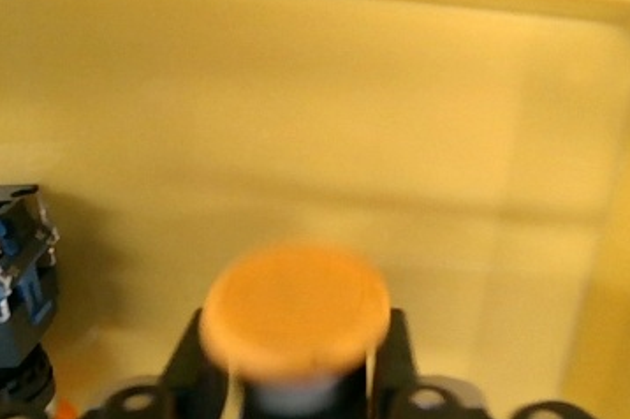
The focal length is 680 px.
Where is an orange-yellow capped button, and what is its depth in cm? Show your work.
Location: (296, 308)
Edges: (201, 313), (389, 313)
Size in pixels = 389 - 201 = 188 px
Physical size ~ 3.8 cm
Distance = focal length * physical size / size in pixels = 680 * 3.8 / 188 = 13.7 cm
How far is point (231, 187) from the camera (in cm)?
19.1
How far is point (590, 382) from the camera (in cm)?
20.2
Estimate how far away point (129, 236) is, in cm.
19.6
